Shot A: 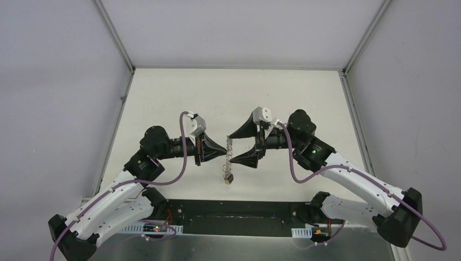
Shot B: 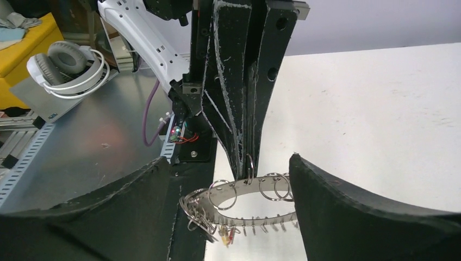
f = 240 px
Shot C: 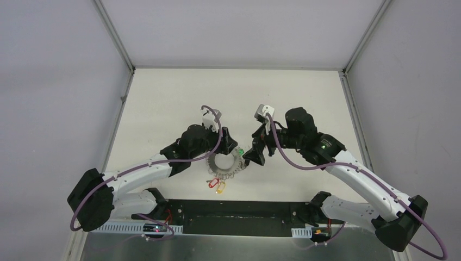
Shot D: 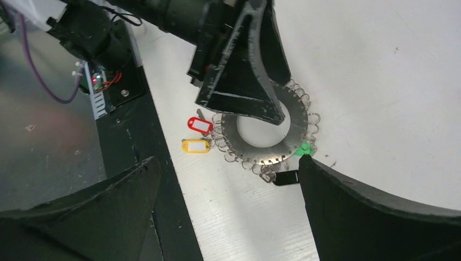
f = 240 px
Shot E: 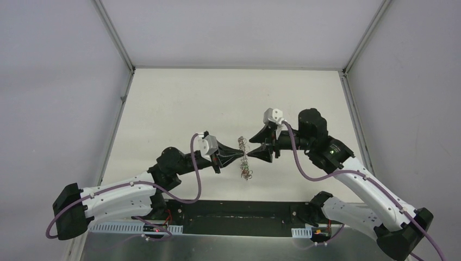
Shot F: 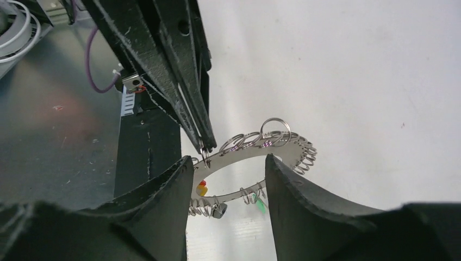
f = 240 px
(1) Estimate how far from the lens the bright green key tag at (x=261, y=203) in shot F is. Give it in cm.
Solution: 37.3 cm
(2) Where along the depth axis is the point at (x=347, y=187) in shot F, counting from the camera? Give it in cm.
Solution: 38.1 cm
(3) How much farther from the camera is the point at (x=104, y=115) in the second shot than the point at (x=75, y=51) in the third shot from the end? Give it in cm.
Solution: 26.4 cm
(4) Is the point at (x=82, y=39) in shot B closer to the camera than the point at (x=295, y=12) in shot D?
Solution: Nope
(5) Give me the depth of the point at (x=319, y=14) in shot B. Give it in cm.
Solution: 62.3 cm
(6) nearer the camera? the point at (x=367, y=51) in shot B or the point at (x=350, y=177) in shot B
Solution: The point at (x=350, y=177) in shot B
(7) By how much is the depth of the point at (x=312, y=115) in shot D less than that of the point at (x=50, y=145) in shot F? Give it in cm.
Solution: 10.8 cm
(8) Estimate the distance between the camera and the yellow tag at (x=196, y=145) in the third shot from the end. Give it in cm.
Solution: 39.7 cm
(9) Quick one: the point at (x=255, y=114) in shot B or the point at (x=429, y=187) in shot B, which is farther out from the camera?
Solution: The point at (x=429, y=187) in shot B
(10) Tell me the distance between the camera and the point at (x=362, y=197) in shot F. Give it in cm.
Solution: 37.2 cm
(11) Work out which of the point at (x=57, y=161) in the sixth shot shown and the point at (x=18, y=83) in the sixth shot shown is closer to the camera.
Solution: The point at (x=57, y=161) in the sixth shot shown
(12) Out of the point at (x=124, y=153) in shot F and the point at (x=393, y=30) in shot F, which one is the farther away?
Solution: The point at (x=393, y=30) in shot F
